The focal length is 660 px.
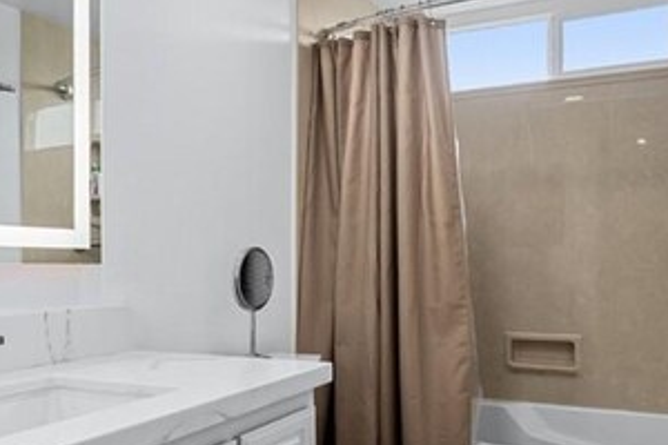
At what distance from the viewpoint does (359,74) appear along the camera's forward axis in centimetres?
244

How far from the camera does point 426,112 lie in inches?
92.7

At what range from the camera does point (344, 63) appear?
252 centimetres

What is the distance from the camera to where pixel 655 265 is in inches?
108

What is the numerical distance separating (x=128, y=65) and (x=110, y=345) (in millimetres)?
701

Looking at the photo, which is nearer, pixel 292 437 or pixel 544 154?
pixel 292 437

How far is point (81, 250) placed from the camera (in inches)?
60.5

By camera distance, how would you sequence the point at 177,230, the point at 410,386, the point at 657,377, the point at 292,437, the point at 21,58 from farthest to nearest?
the point at 657,377 > the point at 410,386 > the point at 177,230 > the point at 21,58 > the point at 292,437

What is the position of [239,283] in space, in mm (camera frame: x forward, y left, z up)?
(1791, 256, -171)

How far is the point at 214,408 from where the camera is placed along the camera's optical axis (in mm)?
1019

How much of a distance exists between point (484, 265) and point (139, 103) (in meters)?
1.89

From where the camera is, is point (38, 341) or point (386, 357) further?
point (386, 357)

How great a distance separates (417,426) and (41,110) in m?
1.52

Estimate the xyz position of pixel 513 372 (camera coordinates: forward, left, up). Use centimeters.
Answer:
(298, -83, -70)

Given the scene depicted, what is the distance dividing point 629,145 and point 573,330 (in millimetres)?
843

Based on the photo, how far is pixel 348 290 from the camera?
7.82 feet

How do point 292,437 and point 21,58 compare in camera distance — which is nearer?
point 292,437

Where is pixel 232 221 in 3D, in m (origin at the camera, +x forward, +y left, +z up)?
(2.07, 0.31, 0.00)

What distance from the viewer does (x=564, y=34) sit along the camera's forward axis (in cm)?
309

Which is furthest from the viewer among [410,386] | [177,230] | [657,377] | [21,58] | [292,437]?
[657,377]

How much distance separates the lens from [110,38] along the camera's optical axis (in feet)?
5.41

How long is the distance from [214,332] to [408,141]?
97 centimetres

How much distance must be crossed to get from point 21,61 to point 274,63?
998 mm
